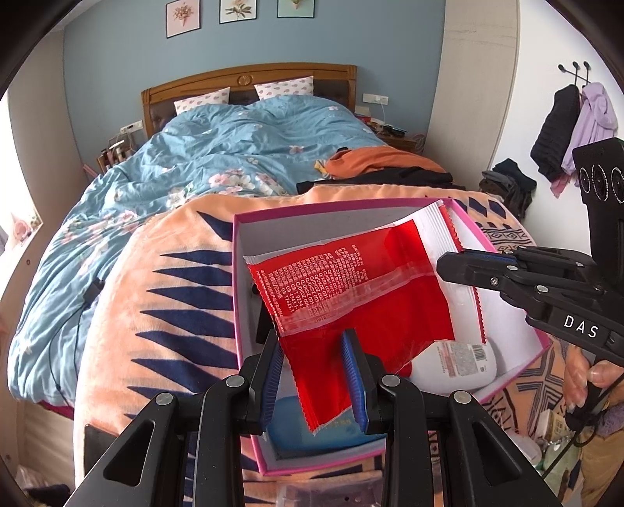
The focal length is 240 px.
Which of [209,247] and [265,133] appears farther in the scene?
[265,133]

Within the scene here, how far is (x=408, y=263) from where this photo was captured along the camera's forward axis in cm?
14.4

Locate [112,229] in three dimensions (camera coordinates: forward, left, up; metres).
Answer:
(0.610, 0.701, 0.162)

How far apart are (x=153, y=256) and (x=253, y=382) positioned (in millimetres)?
381

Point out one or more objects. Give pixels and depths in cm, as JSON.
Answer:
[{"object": "white bottle", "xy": [456, 363], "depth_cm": 21.8}, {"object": "blue floral duvet", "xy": [218, 164], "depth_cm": 74.3}, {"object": "open pink-rimmed box", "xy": [236, 273], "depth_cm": 20.0}, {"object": "flat red-and-white plastic bag", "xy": [351, 285], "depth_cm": 12.8}]

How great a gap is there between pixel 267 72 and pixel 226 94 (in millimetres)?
366

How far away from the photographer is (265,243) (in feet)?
0.92

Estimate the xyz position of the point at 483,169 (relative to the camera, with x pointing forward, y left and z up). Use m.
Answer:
(1.407, -1.338, 0.839)

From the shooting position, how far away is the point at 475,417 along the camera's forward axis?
2.09 inches

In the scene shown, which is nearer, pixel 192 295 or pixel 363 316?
pixel 363 316

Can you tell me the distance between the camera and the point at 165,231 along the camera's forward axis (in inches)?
15.86

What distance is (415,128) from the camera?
1892 mm

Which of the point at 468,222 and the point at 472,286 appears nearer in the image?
the point at 472,286

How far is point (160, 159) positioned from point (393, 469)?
4.503ft

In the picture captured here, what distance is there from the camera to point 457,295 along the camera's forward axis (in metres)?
0.14

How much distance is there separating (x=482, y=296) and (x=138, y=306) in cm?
48.1

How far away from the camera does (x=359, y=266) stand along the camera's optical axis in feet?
0.43

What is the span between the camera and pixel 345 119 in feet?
4.00
